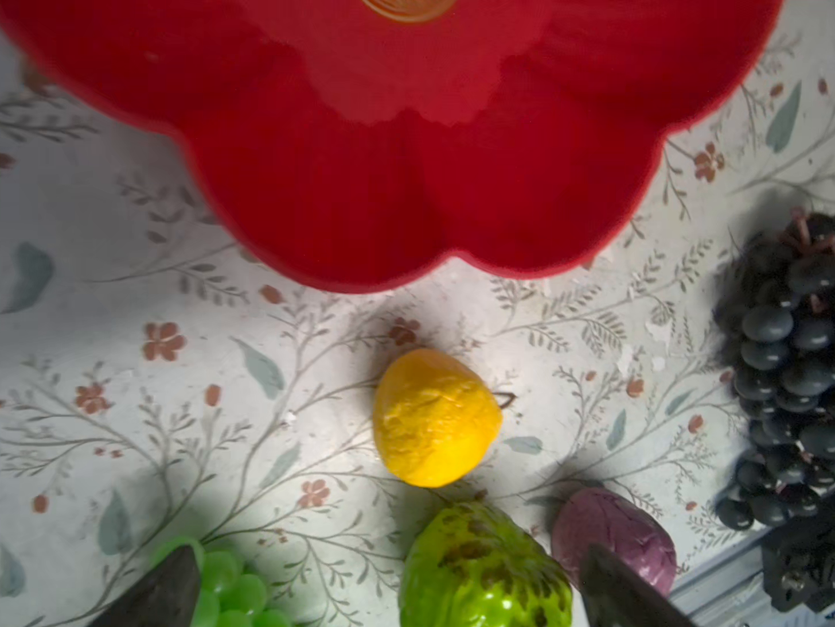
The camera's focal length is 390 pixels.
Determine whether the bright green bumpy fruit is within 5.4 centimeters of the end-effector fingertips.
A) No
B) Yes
A)
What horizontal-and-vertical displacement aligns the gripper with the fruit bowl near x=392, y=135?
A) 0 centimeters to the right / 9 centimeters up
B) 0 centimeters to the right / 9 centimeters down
A)
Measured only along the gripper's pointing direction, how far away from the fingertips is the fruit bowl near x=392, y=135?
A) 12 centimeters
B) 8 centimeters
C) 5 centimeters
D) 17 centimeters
A)
